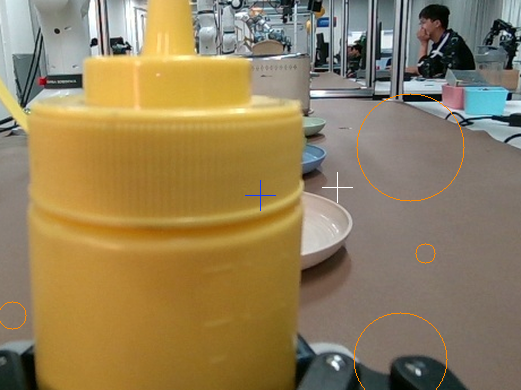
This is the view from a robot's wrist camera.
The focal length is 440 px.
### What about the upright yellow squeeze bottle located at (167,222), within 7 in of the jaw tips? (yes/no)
Yes.

